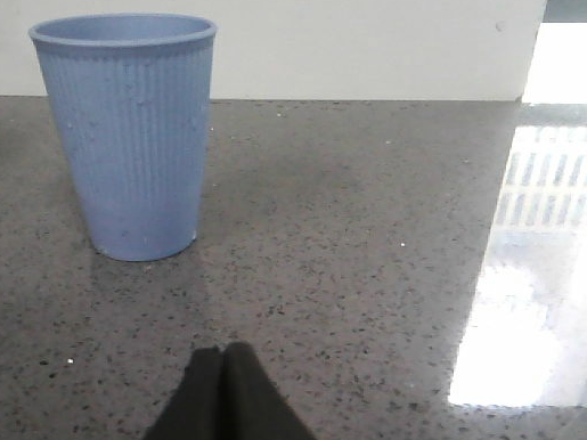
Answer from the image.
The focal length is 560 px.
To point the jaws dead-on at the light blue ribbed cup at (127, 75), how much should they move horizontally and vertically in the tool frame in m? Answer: left by 0.038 and up by 0.052
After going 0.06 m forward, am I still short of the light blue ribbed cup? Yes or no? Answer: Yes
